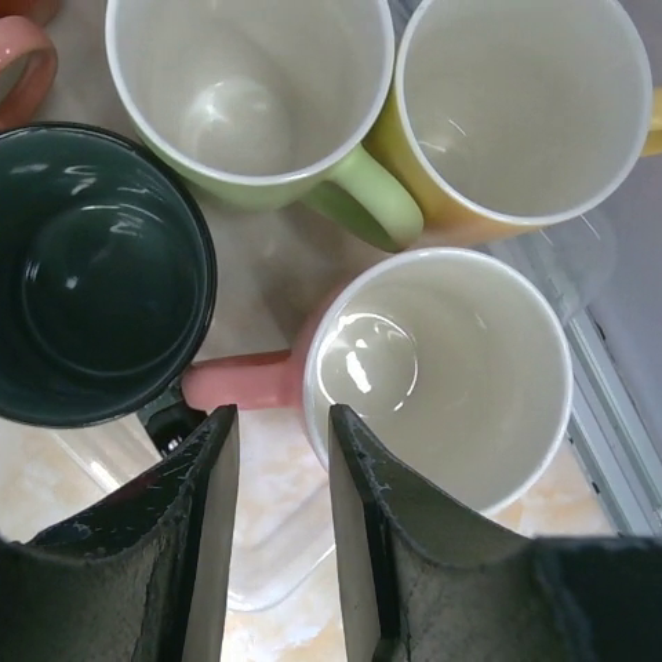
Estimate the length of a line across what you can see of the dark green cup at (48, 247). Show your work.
True size ≈ 8.9 cm
Opposite edges: (10, 132), (106, 420)
Size in the image = sqrt((106 - 10)^2 + (420 - 132)^2) = 304 px
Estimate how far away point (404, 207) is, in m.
0.188
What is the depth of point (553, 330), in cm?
17.7
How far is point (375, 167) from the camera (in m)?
0.186
